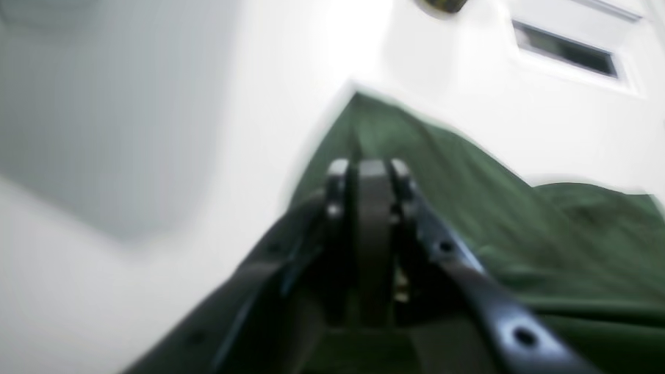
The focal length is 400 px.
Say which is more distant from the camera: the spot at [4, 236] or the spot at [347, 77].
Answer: spot at [347, 77]
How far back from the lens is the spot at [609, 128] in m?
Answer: 0.472
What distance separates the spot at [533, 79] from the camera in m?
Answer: 0.479
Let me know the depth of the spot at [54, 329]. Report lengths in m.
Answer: 0.268
